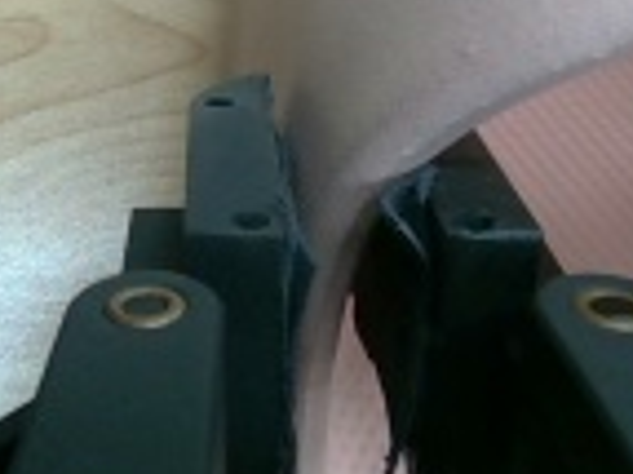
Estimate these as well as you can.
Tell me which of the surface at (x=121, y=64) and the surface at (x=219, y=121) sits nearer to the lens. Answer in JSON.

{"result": "surface at (x=219, y=121)"}

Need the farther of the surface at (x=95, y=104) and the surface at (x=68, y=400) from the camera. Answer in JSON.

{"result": "surface at (x=95, y=104)"}

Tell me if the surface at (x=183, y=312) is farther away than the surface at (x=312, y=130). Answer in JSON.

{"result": false}

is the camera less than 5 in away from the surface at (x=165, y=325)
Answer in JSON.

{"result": true}

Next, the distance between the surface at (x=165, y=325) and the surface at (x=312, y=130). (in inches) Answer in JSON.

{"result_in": 1.2}

